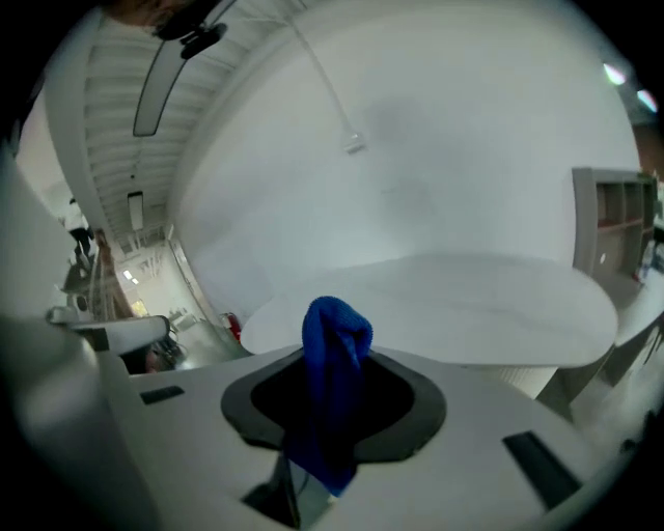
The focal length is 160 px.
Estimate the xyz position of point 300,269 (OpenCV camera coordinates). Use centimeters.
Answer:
(-20.2, 2.4, 91.6)

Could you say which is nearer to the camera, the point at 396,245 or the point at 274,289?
the point at 396,245

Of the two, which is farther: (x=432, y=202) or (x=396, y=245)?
(x=396, y=245)

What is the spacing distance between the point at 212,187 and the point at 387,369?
1.505m

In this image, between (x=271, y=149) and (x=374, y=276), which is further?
(x=271, y=149)

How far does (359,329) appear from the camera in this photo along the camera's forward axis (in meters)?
0.093

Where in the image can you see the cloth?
(329,400)

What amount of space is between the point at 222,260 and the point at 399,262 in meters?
1.492

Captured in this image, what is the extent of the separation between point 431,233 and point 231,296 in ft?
5.985

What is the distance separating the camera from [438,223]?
52.9 centimetres

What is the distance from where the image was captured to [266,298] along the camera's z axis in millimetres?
1210

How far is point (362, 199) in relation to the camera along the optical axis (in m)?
0.616

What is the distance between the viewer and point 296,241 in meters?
0.844

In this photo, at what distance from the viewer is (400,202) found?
560mm

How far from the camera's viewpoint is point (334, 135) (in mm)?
540

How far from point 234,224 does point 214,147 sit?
2.034 feet

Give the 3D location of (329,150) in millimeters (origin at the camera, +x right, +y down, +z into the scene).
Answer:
(-21, -484, 578)

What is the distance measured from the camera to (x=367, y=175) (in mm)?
566
